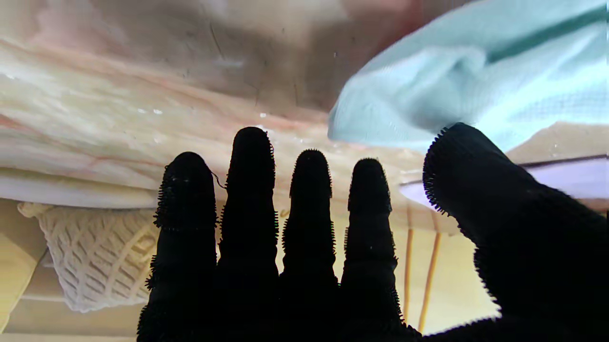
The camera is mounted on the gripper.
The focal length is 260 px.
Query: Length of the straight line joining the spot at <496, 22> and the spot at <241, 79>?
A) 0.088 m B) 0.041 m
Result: A
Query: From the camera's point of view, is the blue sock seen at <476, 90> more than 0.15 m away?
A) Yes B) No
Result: B
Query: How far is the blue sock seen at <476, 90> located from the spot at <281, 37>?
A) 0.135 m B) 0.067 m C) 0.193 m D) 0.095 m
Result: B
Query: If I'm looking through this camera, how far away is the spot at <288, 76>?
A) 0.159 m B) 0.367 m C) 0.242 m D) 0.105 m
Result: D
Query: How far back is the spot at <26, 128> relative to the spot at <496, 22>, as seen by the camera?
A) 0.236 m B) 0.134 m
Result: B
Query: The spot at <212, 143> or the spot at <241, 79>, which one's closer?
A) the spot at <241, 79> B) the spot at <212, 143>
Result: A
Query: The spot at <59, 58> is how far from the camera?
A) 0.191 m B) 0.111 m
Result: B
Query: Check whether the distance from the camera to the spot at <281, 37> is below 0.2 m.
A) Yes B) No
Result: A
